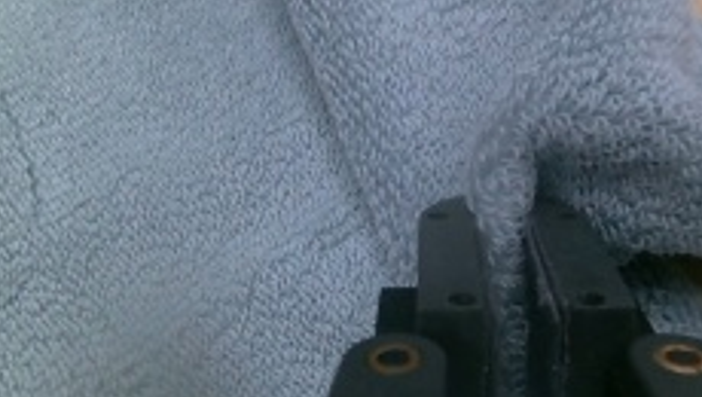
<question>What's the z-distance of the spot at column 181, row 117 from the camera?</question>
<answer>16.6 centimetres.</answer>
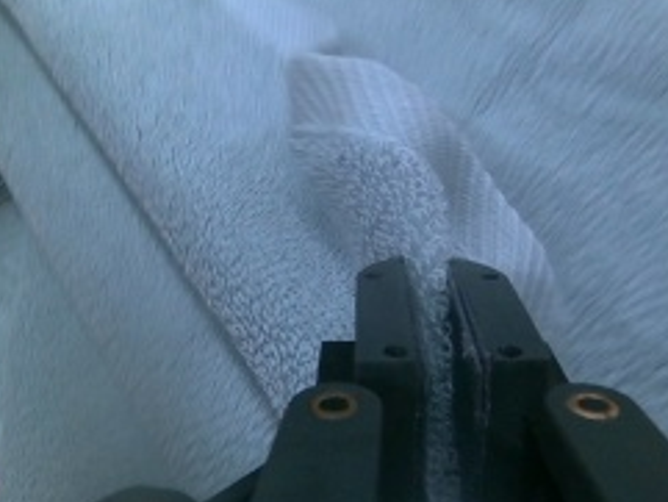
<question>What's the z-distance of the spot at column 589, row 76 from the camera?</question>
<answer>17.8 centimetres.</answer>
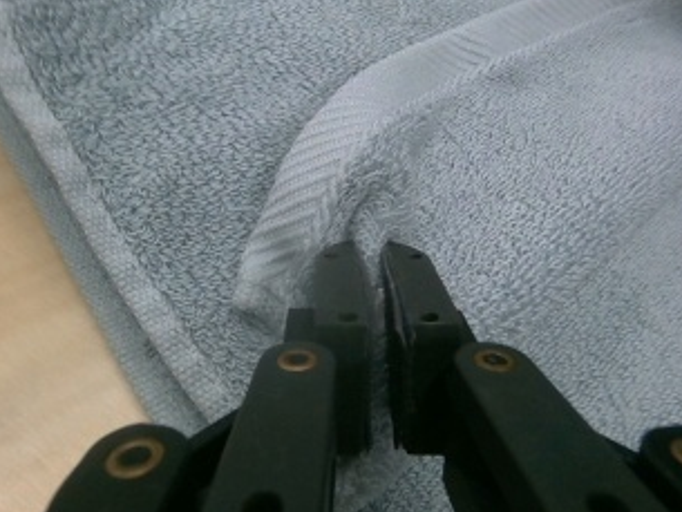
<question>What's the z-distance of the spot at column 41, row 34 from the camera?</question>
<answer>9.9 centimetres.</answer>
